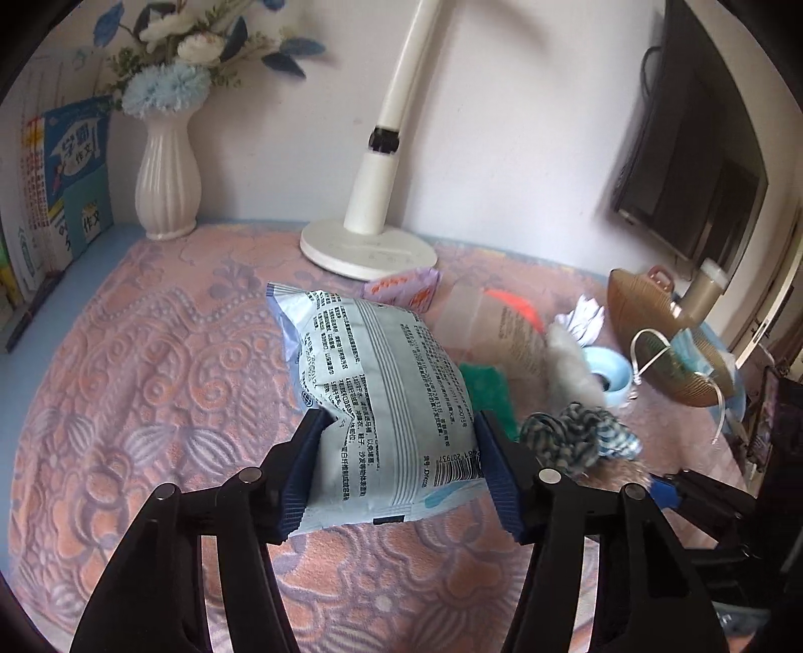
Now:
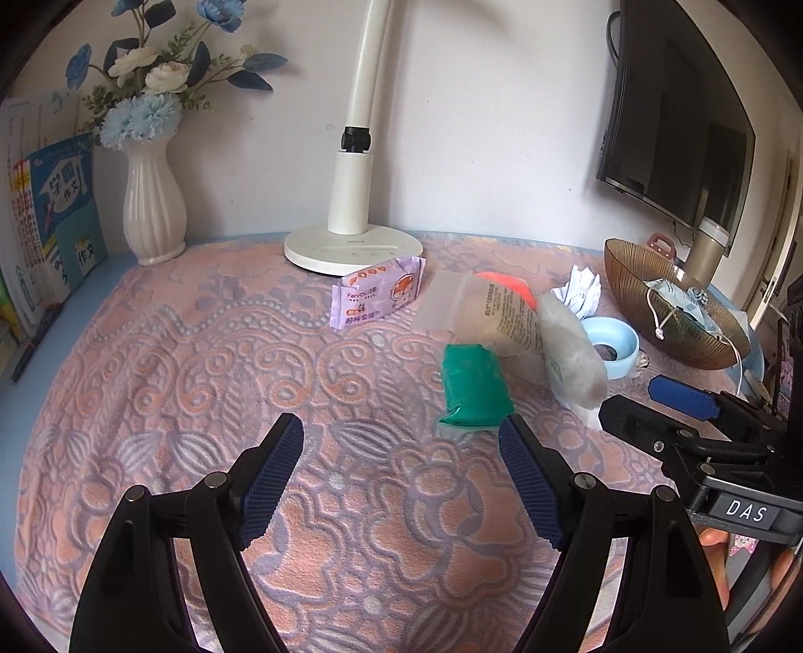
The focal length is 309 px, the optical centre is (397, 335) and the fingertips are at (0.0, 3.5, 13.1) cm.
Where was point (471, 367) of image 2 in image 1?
[483, 389]
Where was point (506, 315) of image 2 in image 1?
[517, 339]
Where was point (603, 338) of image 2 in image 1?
[599, 367]
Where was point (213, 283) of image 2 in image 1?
[227, 270]
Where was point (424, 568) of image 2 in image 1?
[430, 571]
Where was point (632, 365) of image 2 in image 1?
[623, 397]
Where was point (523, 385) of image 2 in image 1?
[527, 407]
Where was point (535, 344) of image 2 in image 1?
[540, 369]
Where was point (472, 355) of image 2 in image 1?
[484, 377]
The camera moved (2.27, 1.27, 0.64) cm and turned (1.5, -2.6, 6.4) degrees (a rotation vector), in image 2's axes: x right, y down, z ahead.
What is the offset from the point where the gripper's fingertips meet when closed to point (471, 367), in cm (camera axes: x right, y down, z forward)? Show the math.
Match in image 1: (483, 389)
Lens distortion: small
With the camera's turn undone = (483, 389) rotated by (-1.5, 2.6, -6.4) degrees = (505, 387)
Parallax in x = 505 - 471 = 34 px
Pixels from centre = 505 - 397 = 108 px
Depth = (focal length * move right - pixels from centre * move ahead) / parallax = (309 * 2.27 - 108 * 0.64) / 34 = (701.43 - 69.12) / 34 = 632.31 / 34 = 18.6 cm
Right of the camera = (x - centre x) * depth / focal length = (471 - 397) * 18.6 / 309 = 4.5 cm
Down from the camera = (y - centre y) * depth / focal length = (367 - 335) * 18.6 / 309 = 1.9 cm
Offset = (right, down, depth) - fingertips = (4.5, 1.9, 18.6) - (0.0, 3.5, 13.1) = (4.5, -1.6, 5.5) cm
Between the fingers? no
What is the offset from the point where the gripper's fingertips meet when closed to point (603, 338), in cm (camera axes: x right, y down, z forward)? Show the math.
Match in image 1: (599, 367)
Lens distortion: too large to triangulate
Estimated depth ~ 24.8 cm
Right of the camera ~ 19.7 cm
Down from the camera ~ 0.2 cm
Offset = (right, down, depth) - fingertips = (19.7, 0.2, 24.8) - (0.0, 3.5, 13.1) = (19.7, -3.3, 11.7) cm
Between the fingers? no
